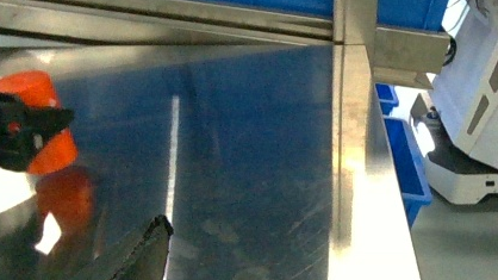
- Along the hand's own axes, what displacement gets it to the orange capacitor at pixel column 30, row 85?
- Left: 25.8 centimeters / down: 10.7 centimeters / forward: 29.0 centimeters
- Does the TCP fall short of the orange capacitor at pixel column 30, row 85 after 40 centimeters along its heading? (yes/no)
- No
